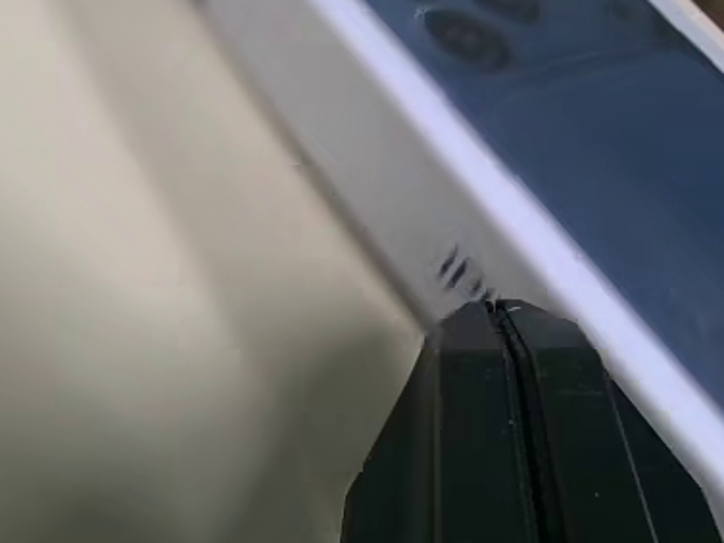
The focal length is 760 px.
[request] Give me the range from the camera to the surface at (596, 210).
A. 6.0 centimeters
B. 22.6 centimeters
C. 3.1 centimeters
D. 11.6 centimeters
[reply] D.
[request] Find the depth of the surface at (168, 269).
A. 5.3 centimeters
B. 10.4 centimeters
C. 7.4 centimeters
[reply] B.
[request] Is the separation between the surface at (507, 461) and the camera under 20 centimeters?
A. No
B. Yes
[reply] B.
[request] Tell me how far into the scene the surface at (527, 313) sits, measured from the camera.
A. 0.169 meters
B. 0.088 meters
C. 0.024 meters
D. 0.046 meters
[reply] B.
